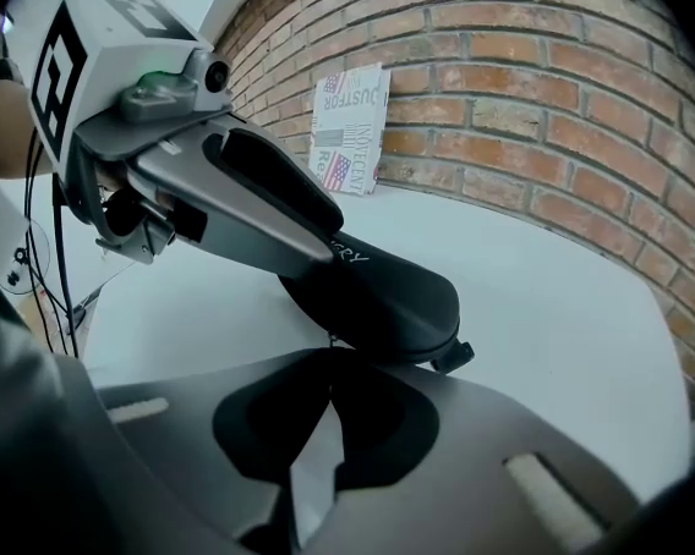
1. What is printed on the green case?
The case is black, not green, and the visible part of its lettering reads "RY".
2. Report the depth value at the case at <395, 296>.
8.9 cm
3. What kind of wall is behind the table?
It's a brick wall with reddish-orange bricks and pale mortar.
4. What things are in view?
There's a long dark case, a printed card or packet with flag designs, gripper jaws, another gripper with a black-and-white marker, and some cables.
